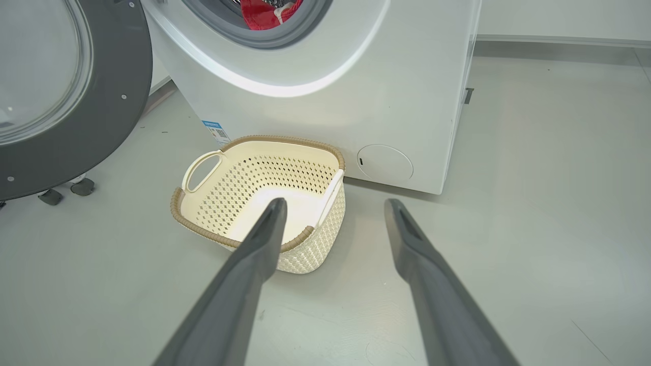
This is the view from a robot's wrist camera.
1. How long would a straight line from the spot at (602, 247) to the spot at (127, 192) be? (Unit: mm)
1135mm
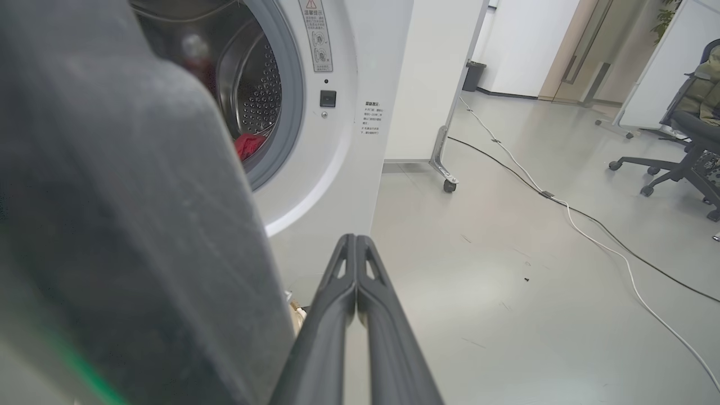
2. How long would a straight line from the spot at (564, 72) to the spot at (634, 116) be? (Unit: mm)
955mm
